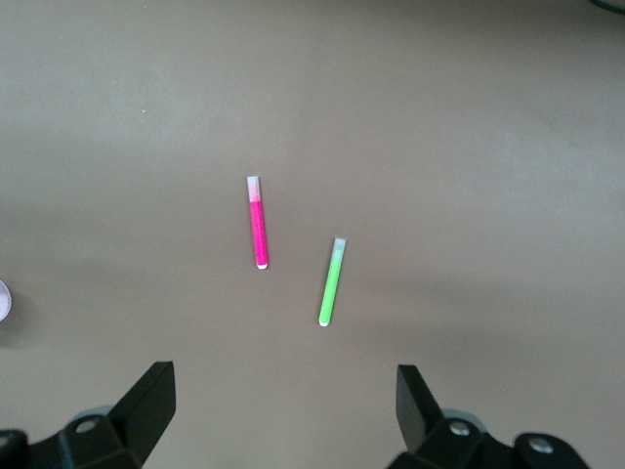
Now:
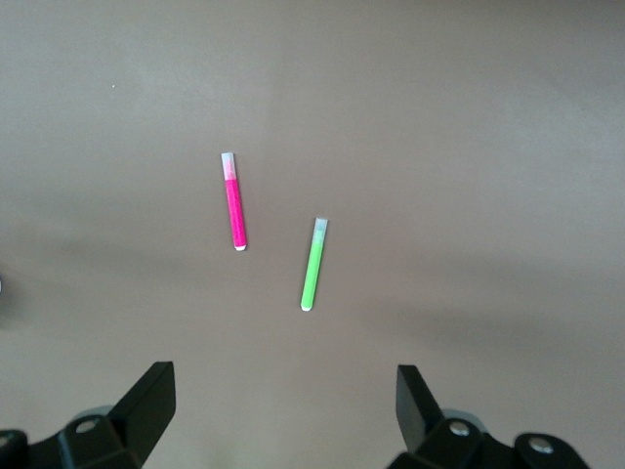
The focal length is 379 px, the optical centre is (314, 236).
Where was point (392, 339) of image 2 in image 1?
[403, 352]
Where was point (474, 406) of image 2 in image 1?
[478, 414]
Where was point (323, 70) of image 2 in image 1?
[345, 103]
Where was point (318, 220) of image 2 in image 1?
[338, 240]
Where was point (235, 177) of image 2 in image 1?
[260, 199]
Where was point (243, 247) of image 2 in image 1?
[265, 266]
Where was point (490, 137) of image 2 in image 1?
[492, 167]
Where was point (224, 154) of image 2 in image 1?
[249, 178]
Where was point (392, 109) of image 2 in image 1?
[406, 140]
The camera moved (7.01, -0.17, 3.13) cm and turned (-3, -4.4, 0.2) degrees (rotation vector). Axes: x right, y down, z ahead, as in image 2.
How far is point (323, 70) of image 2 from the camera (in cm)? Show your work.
In image 1: (345, 103)
Lens distortion: small
With the camera's turn undone = (345, 103) rotated by (3, 4.4, -0.2) degrees = (375, 79)
Parallax in x = 375 − 323 = 52 px
Pixels from centre = 375 − 314 = 61 px
Depth = (focal length × move right − pixels from centre × move ahead) / parallax = (379 × 7.01 − 61 × 3.13) / 52 = (2656.79 − 190.93) / 52 = 2465.86 / 52 = 47.4 cm
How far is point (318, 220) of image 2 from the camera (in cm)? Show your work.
In image 1: (338, 240)
Lens distortion: small
With the camera's turn undone = (338, 240) rotated by (3, 4.4, -0.2) degrees = (367, 220)
Parallax in x = 367 − 318 = 49 px
Pixels from centre = 367 − 314 = 53 px
Depth = (focal length × move right − pixels from centre × move ahead) / parallax = (379 × 7.01 − 53 × 3.13) / 49 = (2656.79 − 165.89) / 49 = 2490.9 / 49 = 50.8 cm
